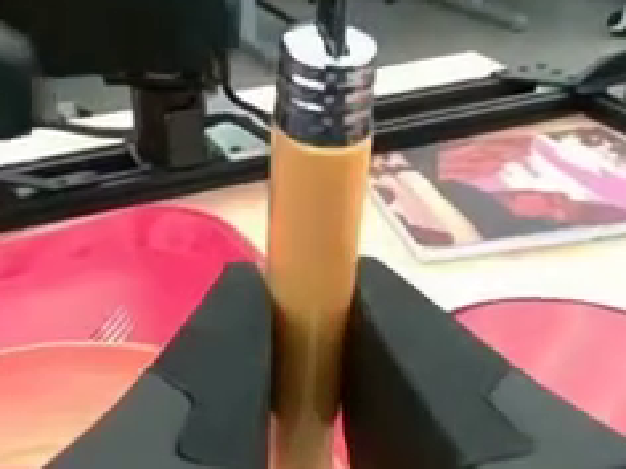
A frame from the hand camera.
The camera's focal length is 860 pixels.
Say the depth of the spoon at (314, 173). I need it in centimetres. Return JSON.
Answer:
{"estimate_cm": 8.3}
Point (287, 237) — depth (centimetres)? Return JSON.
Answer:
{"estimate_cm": 8.8}
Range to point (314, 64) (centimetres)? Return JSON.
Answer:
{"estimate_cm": 7.7}
